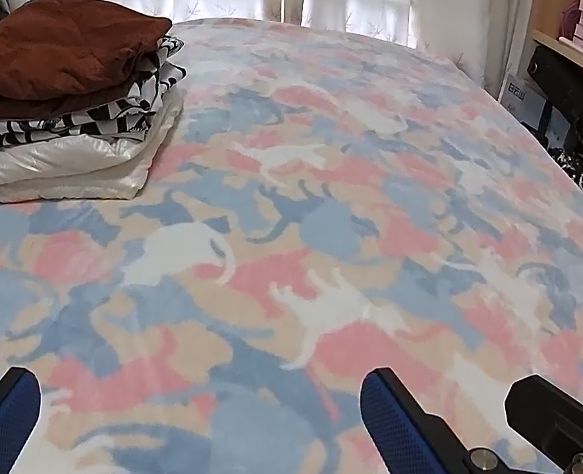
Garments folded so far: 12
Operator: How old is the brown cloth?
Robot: Can't tell from the photo.
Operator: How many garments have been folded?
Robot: 12 garments
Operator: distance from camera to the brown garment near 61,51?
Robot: 402 mm
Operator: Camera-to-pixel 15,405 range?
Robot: 75 mm
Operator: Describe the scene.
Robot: A wide, flat surface like a bed is covered with fabric in a blotchy pink, blue, beige and cream pattern. A stack of folded cloth sits at the top left, with brown on top, black-and-white check below it and off-white at the bottom. Dark, rounded gripper parts show along the bottom and right edges.
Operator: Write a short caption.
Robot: A stack of folded cloth rests on a pastel patterned bedspread.
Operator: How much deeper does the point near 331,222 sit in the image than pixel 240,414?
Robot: 218 mm
